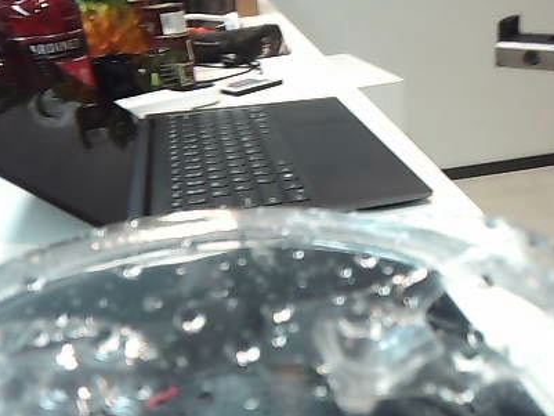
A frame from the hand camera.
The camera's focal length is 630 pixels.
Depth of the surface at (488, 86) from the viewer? 215.4 cm
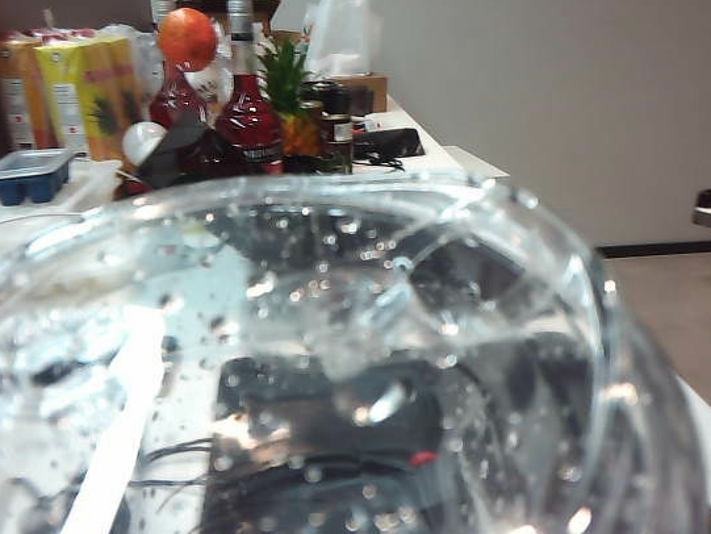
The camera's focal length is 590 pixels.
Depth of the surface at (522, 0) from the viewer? 194.6 cm
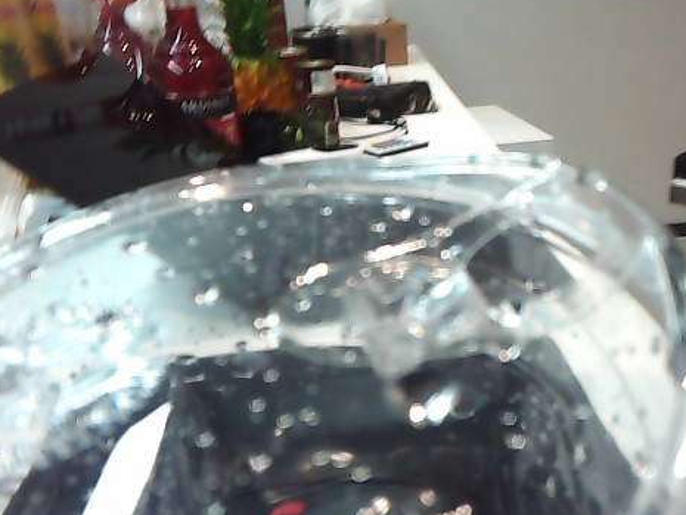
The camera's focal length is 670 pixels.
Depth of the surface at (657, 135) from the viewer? 205.5 cm
